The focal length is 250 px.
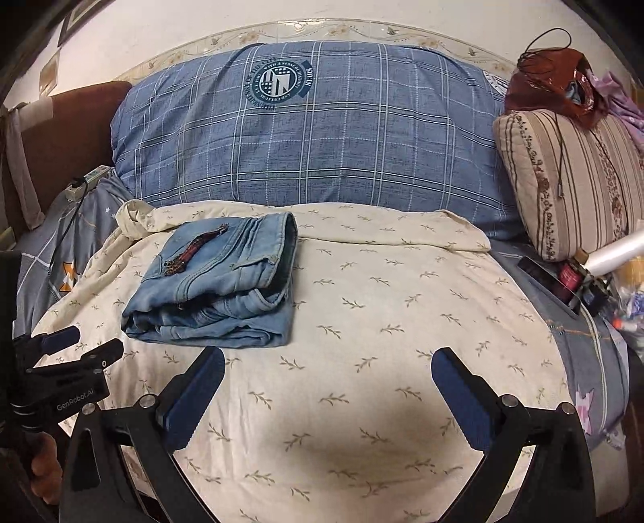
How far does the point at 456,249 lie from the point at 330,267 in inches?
8.53

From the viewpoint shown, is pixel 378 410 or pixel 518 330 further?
pixel 518 330

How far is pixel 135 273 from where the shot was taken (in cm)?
32.4

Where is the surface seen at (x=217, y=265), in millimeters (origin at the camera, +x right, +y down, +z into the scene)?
(-116, -9, 247)

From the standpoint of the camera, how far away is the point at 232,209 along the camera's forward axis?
1.599 ft

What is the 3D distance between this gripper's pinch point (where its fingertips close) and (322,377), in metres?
0.10

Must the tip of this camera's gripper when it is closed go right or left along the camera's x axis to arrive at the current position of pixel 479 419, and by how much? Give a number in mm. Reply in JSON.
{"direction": "right", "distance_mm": 51}

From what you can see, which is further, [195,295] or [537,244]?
[537,244]

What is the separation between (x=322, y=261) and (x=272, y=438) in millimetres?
244

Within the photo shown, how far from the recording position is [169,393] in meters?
0.07

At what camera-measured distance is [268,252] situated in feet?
0.85

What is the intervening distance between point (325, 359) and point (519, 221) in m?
0.56

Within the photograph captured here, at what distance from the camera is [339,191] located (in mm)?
501

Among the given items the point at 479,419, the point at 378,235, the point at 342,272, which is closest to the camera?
the point at 479,419

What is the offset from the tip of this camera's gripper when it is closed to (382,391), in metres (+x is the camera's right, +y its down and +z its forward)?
(0.050, 0.069, 0.075)

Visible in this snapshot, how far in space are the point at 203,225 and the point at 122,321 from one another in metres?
0.18

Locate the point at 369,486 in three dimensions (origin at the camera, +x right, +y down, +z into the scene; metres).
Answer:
(0.034, 0.169, 0.143)

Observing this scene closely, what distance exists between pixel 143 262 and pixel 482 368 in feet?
1.71

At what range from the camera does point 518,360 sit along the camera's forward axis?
215mm

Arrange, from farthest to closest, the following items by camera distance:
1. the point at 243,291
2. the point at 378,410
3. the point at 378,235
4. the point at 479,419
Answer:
the point at 378,235, the point at 243,291, the point at 378,410, the point at 479,419

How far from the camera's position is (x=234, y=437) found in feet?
0.56

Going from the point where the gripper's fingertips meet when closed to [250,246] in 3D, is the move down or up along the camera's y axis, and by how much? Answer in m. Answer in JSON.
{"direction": "up", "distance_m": 0.069}

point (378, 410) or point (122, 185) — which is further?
point (122, 185)

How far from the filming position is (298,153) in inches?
18.86

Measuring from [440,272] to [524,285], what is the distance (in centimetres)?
16.9

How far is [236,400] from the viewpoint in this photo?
0.646ft

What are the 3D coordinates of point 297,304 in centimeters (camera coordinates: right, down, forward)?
(-3.3, 3.5, 28.8)
